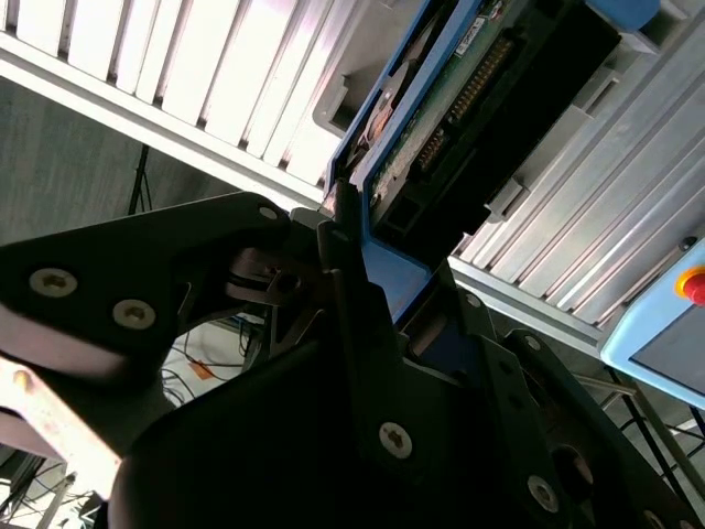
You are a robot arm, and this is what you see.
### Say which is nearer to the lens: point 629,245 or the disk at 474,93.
the disk at 474,93

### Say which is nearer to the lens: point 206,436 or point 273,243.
point 206,436

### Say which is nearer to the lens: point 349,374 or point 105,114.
point 349,374

